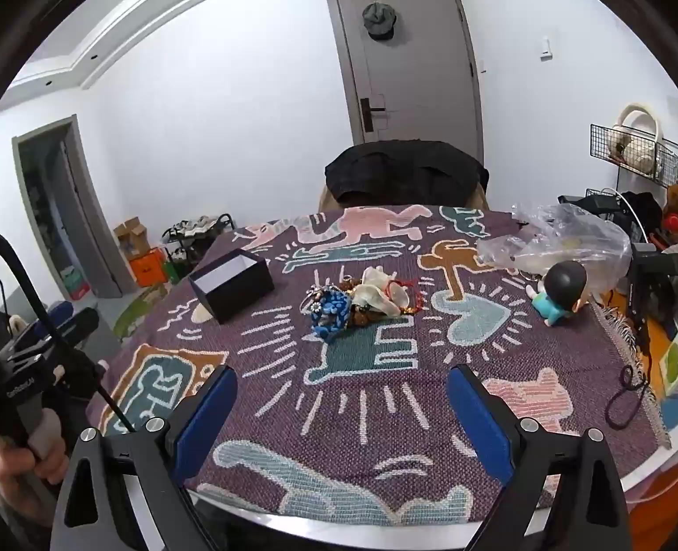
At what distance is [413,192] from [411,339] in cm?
56.1

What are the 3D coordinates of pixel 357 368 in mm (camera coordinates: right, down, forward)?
(20, 104, 290)

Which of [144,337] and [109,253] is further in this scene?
[109,253]

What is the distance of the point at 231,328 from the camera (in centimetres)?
39.0

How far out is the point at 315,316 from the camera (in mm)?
349

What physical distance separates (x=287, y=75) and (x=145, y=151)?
137.4 cm

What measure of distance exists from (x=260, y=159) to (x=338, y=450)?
1936mm

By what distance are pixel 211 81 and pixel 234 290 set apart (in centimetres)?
193.6

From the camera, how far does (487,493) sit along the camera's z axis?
14.4 centimetres

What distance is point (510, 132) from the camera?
112.0 centimetres

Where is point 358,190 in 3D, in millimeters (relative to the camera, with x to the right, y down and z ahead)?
(57, -250, 766)

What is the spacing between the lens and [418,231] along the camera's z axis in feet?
1.848

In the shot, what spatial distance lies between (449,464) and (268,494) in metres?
0.162

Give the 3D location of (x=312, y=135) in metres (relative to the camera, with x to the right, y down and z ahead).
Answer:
(-0.177, -0.952, 1.664)

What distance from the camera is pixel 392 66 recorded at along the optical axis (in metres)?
1.338

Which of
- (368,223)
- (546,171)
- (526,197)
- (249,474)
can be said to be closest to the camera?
(249,474)

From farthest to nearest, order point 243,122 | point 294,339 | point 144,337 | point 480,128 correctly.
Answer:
1. point 243,122
2. point 480,128
3. point 144,337
4. point 294,339

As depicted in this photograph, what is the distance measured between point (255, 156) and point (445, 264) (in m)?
1.749

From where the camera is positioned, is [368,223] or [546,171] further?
[546,171]

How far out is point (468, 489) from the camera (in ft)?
0.501

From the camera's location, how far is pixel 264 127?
1.643 m

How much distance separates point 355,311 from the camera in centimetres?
35.2

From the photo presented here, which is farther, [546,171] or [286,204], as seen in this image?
[286,204]
